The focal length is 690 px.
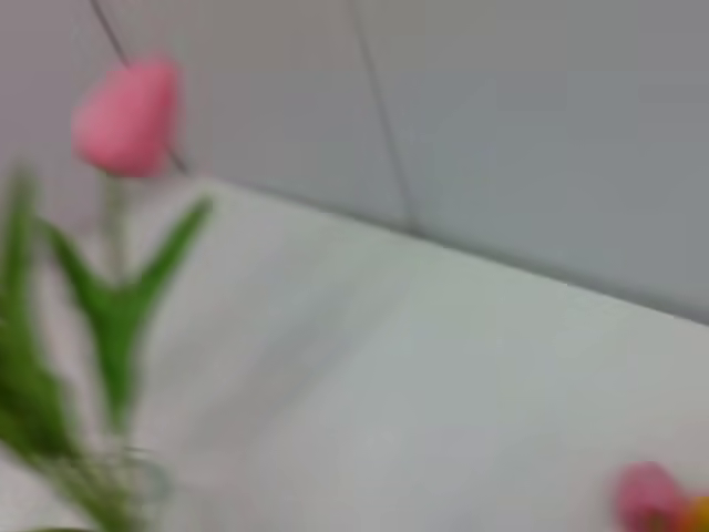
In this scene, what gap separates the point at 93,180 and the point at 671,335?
0.642 meters

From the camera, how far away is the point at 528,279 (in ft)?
1.588

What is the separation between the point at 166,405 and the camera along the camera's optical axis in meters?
0.498

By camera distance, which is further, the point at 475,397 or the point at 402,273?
the point at 402,273

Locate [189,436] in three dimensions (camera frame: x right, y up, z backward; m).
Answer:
(-0.100, -0.121, -0.471)

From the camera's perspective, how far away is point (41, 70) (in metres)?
0.724

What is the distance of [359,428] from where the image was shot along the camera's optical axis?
1.409ft

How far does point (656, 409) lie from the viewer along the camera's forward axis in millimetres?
391

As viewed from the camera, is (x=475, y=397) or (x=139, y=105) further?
(x=475, y=397)

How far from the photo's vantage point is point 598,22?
367 millimetres

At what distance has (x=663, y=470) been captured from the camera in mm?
353

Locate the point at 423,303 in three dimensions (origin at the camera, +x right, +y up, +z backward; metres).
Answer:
(0.063, -0.032, -0.497)

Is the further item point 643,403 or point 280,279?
point 280,279

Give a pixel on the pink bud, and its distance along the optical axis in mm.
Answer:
(648, 494), 338 mm

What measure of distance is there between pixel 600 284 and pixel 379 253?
0.546ft

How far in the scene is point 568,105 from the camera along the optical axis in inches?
16.20

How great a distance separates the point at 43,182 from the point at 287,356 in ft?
1.426

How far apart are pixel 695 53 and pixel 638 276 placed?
0.537ft
